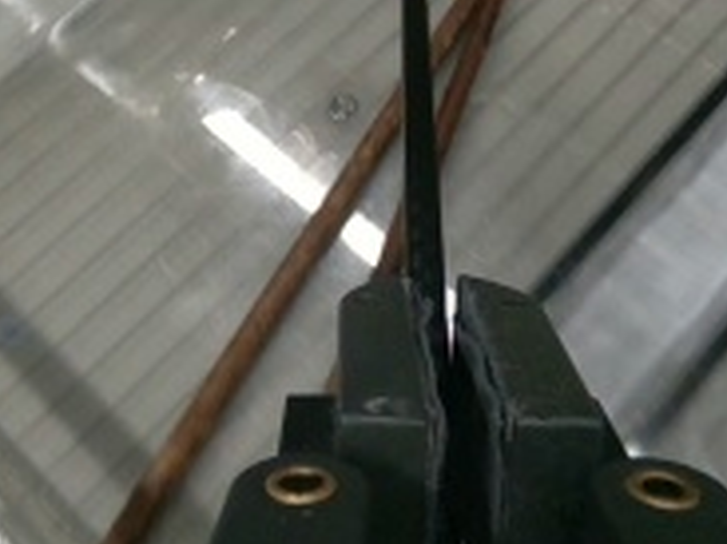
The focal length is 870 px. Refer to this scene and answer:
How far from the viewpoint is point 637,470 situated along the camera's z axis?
2.79 inches

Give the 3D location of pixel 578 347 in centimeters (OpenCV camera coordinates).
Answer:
(4.9, 1.7, 19.8)

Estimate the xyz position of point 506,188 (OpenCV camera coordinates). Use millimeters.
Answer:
(35, -20, 214)

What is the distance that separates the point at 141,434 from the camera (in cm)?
19.4

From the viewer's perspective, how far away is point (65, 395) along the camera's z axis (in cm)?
19.7

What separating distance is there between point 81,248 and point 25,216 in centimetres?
1.7

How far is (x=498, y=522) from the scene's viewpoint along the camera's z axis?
0.074 m

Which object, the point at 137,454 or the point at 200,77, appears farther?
the point at 200,77

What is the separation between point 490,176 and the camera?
0.215 m

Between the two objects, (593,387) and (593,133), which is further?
(593,133)

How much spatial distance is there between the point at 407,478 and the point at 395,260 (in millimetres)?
133

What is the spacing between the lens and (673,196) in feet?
0.695

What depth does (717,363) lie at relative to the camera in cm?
19.6

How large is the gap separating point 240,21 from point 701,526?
19.6 centimetres

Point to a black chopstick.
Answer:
[411,45]

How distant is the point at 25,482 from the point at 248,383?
54 mm

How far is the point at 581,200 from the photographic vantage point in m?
0.213
